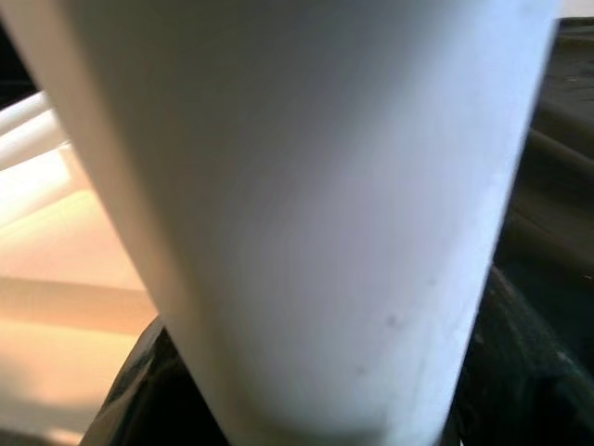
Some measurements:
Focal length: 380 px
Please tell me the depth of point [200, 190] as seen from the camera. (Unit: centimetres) 5.0 cm
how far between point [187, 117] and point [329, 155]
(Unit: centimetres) 1.8 cm
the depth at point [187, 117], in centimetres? 4.6 cm
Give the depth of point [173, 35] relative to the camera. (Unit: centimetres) 4.0 cm
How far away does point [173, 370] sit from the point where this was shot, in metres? 0.063 m
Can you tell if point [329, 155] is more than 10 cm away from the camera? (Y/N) N
